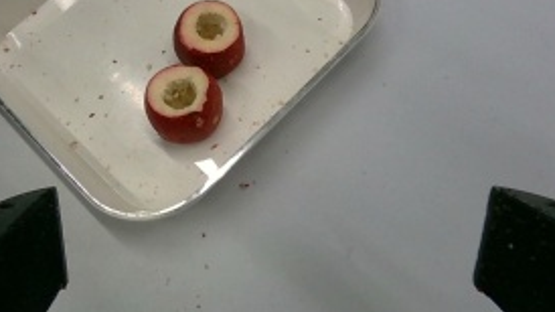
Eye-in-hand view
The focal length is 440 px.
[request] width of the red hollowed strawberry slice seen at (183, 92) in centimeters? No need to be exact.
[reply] 3
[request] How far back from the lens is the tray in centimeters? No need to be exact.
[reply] 21
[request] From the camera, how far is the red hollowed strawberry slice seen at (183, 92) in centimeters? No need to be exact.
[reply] 18
